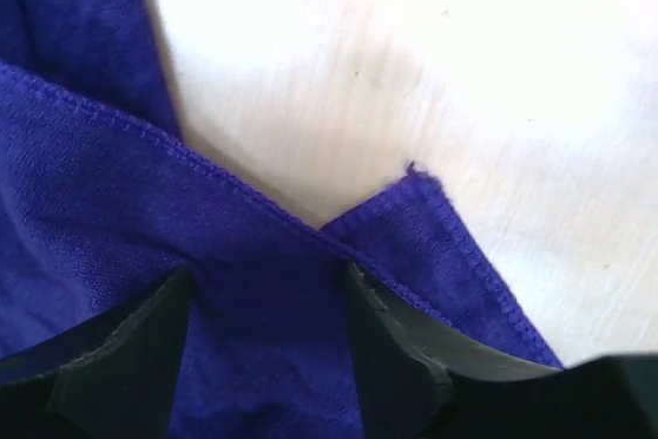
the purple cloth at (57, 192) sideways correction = left 62 mm
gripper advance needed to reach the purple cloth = 13 mm
